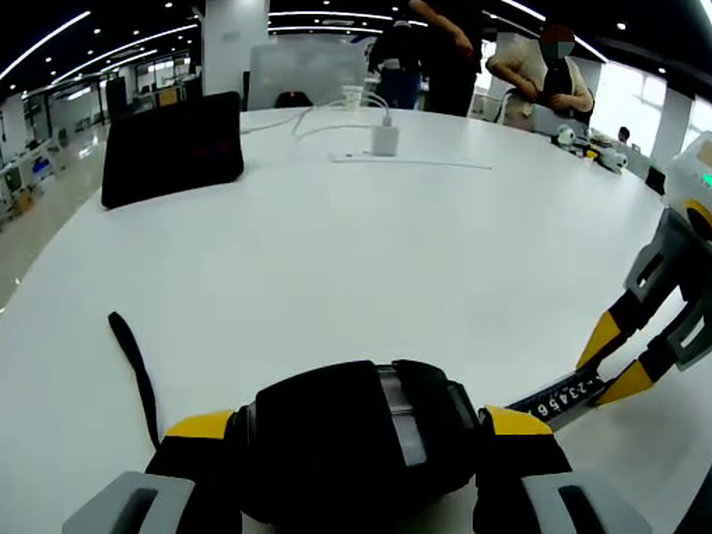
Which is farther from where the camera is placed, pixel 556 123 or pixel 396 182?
pixel 556 123

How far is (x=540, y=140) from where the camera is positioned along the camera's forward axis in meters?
0.97

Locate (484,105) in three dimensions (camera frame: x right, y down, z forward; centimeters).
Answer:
(250.8, -324.8, 486.4)

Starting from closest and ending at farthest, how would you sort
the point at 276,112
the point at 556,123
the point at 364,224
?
the point at 364,224 < the point at 276,112 < the point at 556,123

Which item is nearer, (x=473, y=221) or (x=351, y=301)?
(x=351, y=301)

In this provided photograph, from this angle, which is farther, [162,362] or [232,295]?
[232,295]

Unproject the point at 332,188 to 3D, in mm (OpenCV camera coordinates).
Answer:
(-31, -102, 371)

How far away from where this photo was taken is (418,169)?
448 mm

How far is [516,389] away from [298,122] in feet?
2.45

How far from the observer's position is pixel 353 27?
452.6cm

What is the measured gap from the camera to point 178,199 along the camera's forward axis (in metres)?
0.34

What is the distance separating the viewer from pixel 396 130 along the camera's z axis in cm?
44.9

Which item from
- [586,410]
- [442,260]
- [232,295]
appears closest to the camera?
[586,410]

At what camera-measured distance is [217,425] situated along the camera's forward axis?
0.271 ft

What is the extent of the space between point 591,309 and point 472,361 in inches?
6.23

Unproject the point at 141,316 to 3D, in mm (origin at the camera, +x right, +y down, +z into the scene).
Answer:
(-170, 37, 188)

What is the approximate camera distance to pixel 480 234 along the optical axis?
306 mm

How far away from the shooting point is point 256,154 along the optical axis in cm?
47.9

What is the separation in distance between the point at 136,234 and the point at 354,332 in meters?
0.28

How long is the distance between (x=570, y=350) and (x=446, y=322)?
0.11m

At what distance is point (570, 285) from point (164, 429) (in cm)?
35.9

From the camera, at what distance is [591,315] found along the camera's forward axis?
21.4cm

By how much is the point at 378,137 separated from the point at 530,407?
1.455 ft
